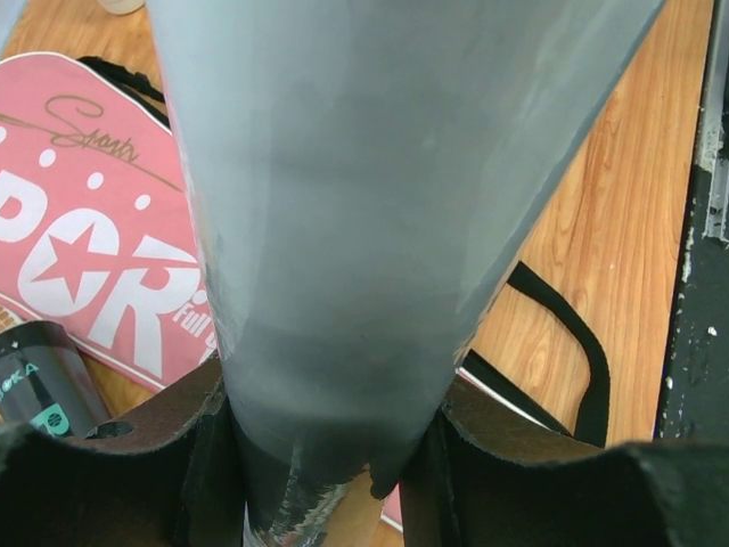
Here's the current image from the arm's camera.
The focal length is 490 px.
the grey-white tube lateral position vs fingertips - 0.006 metres to the right
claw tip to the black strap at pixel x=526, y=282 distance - 0.248 metres
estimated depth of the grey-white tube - 0.048 metres
